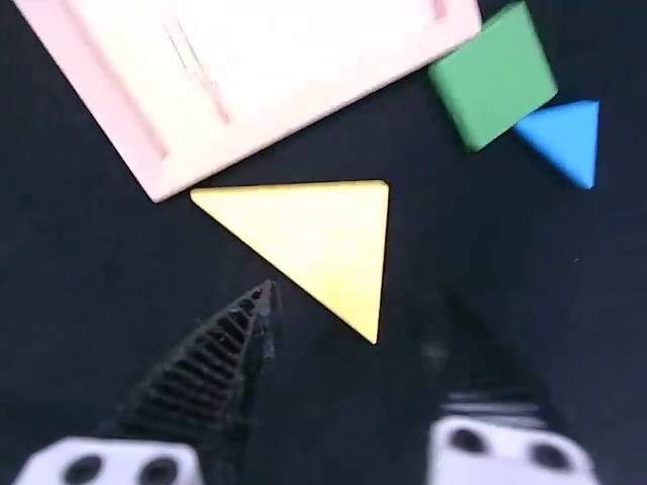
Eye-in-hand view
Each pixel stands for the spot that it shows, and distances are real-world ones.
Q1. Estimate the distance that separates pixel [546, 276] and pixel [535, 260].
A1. 1.3 centimeters

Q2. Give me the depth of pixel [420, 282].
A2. 19.7 centimeters

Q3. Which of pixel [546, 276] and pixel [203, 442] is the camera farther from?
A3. pixel [546, 276]

